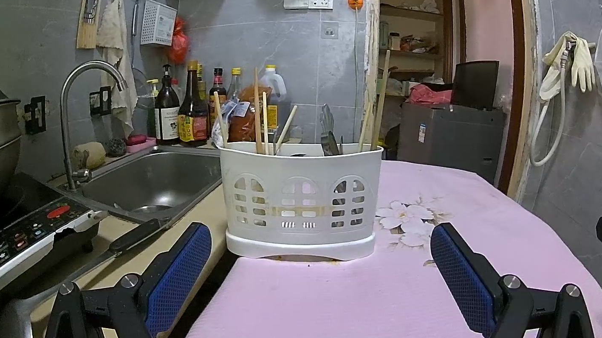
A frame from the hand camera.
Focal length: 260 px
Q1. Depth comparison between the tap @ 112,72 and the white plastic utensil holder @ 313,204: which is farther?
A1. The tap

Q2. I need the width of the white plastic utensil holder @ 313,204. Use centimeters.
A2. About 17.3cm

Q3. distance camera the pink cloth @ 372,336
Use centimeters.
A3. About 17.4cm

